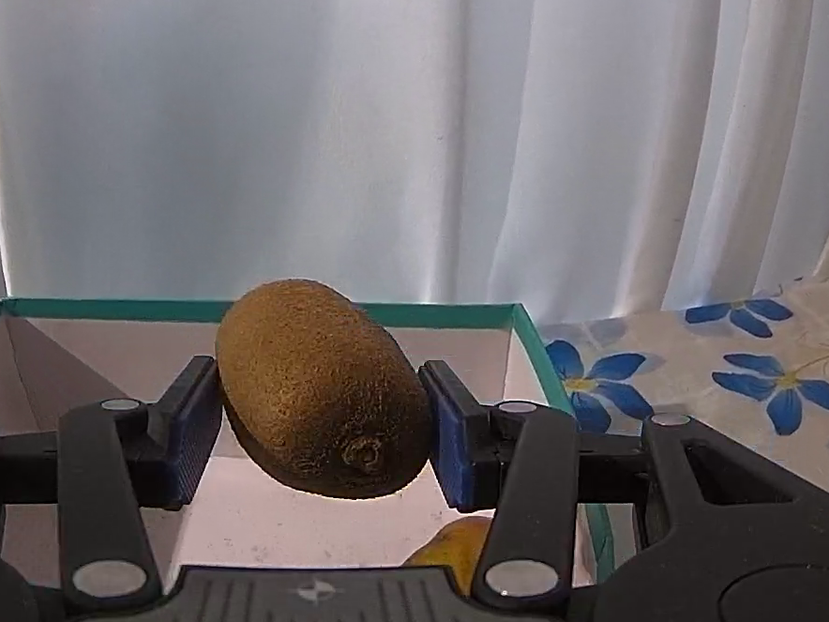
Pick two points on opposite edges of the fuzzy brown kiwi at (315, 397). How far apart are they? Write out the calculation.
Real size ≈ 3.3 cm
Opposite edges: (242, 446), (396, 343)
Size in pixels = √((396 - 242)² + (446 - 343)²) = 185 px
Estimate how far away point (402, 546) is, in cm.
31.8
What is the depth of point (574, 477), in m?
0.074
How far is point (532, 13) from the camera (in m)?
0.402
